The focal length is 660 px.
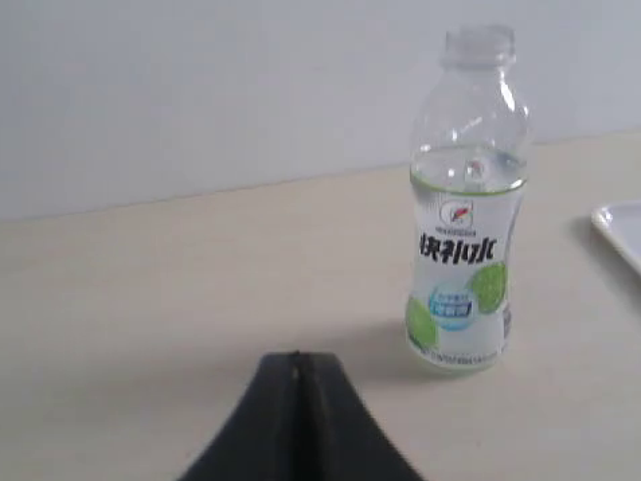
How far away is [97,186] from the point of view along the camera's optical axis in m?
0.659

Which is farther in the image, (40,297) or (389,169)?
(389,169)

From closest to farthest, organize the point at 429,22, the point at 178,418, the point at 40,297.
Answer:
1. the point at 178,418
2. the point at 40,297
3. the point at 429,22

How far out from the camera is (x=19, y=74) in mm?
586

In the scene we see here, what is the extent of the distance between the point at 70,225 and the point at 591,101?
570 millimetres

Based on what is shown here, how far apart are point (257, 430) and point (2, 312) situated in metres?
0.514

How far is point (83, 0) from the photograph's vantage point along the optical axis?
56.6cm

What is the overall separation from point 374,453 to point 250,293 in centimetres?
46.1

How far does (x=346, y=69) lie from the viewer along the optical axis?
25.71 inches

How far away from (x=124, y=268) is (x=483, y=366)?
1.045ft

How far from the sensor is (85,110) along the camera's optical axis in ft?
2.022

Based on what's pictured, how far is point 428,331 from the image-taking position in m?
0.437

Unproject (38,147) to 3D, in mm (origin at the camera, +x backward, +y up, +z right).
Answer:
(-625, 89, -269)

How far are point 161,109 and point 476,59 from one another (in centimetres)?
36.5

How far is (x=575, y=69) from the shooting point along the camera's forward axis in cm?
71.2

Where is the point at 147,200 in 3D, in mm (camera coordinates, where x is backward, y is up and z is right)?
(-678, 41, -179)

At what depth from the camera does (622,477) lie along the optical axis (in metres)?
0.369

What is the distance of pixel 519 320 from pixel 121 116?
403mm

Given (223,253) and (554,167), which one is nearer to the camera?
(223,253)

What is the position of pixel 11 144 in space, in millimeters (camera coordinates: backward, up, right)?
(-617, 91, -292)

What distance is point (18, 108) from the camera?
601 mm

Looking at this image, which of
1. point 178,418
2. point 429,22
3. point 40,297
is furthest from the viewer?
point 429,22

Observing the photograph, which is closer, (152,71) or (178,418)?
(178,418)
